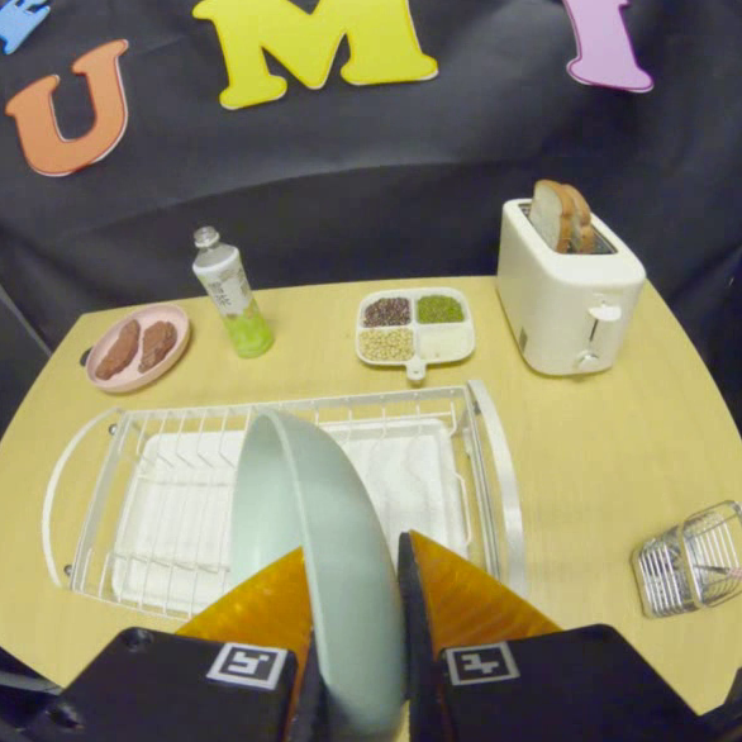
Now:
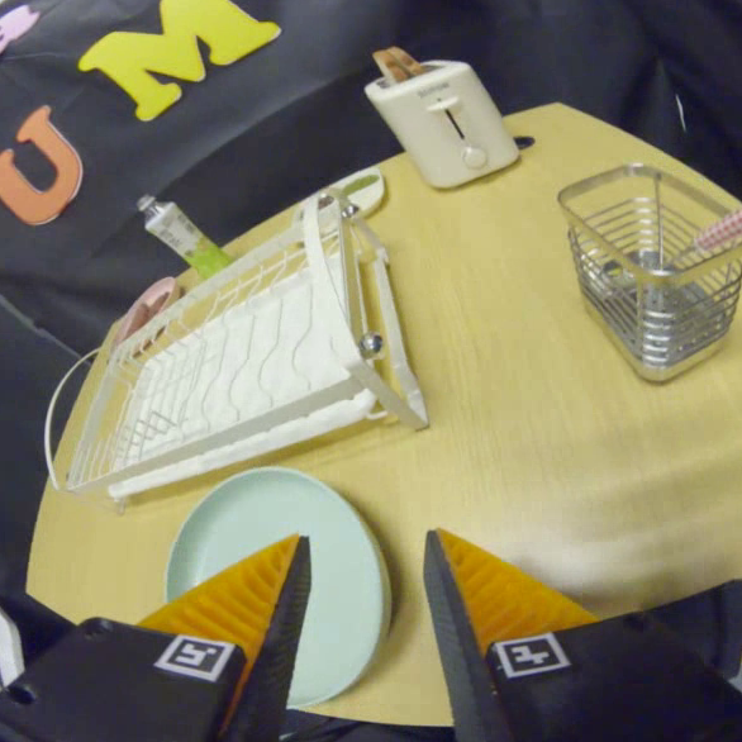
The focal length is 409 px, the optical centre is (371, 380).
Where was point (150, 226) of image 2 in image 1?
[202, 271]
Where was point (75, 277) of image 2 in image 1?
[57, 247]
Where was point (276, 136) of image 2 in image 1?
[361, 193]
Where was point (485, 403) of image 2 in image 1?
hidden
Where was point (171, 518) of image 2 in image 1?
hidden
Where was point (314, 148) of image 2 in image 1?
[391, 222]
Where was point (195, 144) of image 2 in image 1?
[265, 162]
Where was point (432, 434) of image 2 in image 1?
hidden
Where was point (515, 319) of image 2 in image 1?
[577, 558]
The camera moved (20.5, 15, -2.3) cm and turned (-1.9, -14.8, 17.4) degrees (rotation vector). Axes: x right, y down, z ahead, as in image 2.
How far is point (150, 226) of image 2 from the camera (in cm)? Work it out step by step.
Same point in image 1: (202, 271)
Lens distortion: too large to triangulate
Estimated depth ≈ 49.4 cm
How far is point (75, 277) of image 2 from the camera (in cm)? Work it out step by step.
Same point in image 1: (57, 247)
Lens distortion: too large to triangulate
Estimated depth ≈ 81.1 cm
